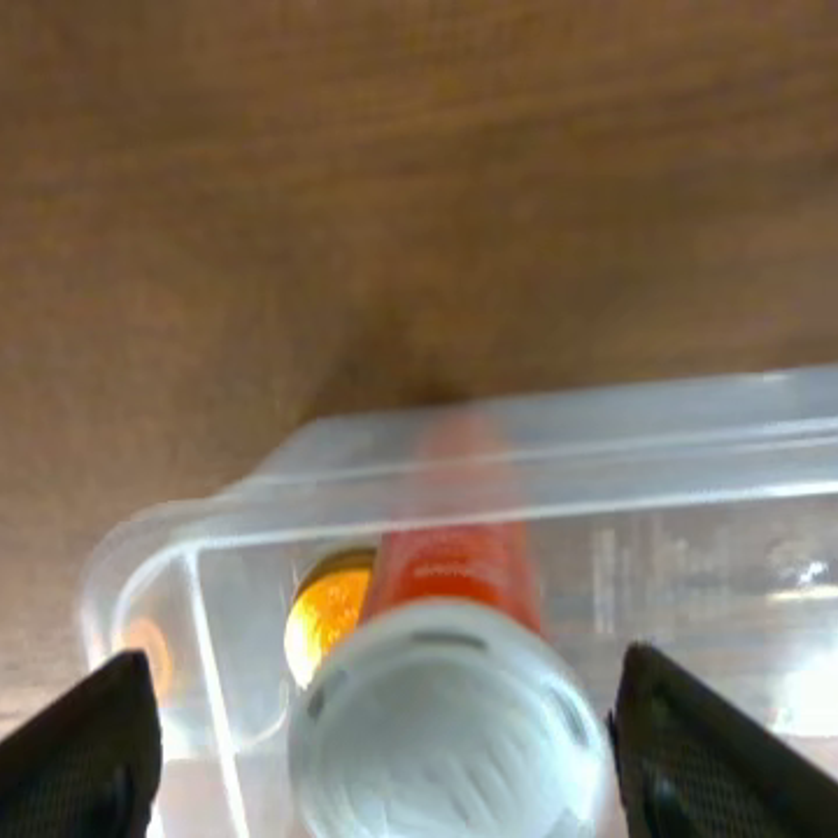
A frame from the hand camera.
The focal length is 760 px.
Prompt: Which way should the camera pan to bring the container at x=834, y=524 to the centre of the view, left or right? Return JSON.
Response: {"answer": "right"}

Prompt: Someone sharing the camera's viewpoint is told to glance toward the container at x=834, y=524. With 12 o'clock straight ahead, should they glance nearer 9 o'clock or 3 o'clock? Return JSON.
Response: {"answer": "3 o'clock"}

